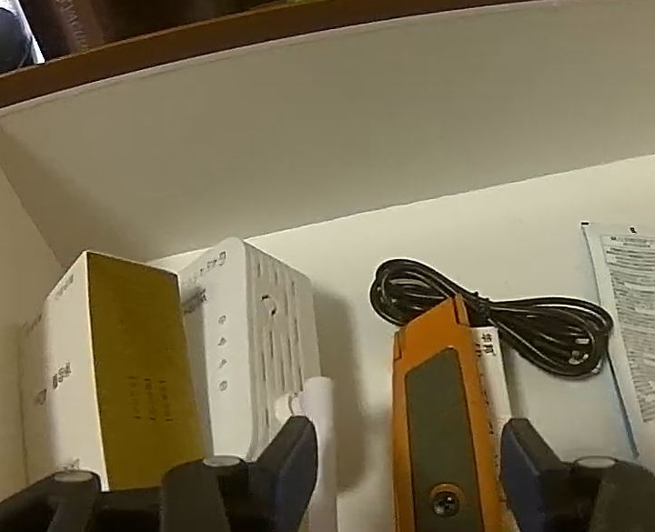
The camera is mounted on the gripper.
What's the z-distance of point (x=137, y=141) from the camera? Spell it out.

twenty-five centimetres

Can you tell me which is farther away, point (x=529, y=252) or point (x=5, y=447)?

point (x=529, y=252)

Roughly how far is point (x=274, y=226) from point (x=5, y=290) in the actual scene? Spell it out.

twelve centimetres

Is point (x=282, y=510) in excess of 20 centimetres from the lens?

no

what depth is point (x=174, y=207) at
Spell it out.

twenty-eight centimetres

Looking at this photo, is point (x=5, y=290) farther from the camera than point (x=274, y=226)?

no

